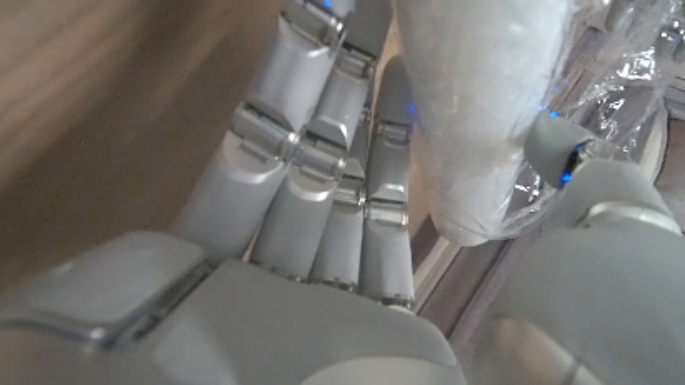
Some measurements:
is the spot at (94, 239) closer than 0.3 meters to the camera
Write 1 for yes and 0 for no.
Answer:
1
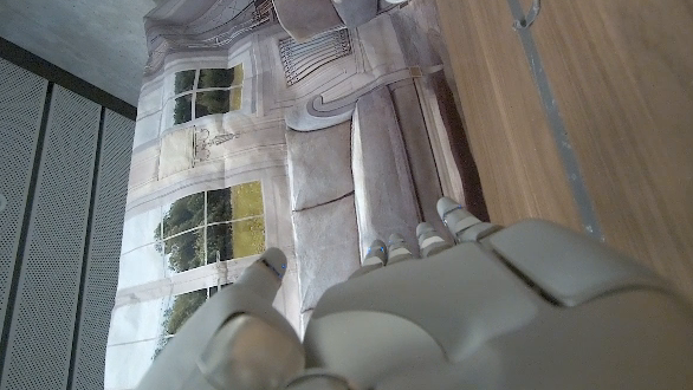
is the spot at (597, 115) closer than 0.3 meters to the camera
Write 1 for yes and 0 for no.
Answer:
1
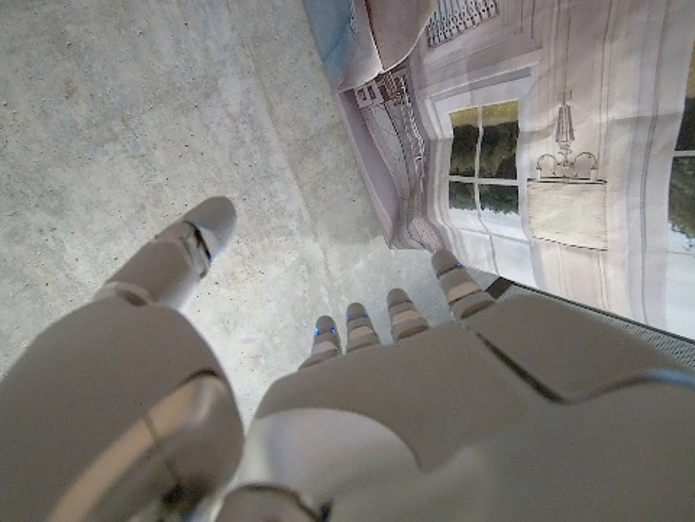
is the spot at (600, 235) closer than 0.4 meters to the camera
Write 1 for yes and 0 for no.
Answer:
0
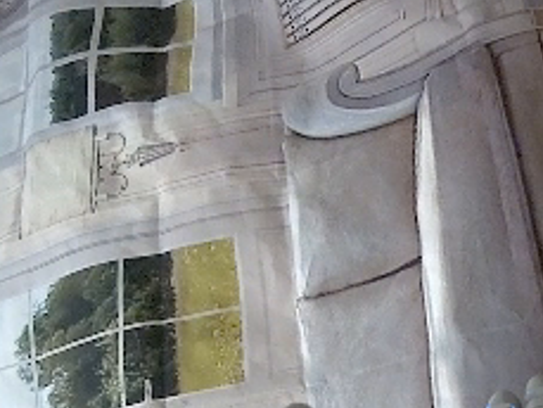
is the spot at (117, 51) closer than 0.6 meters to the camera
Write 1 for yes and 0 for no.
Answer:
0
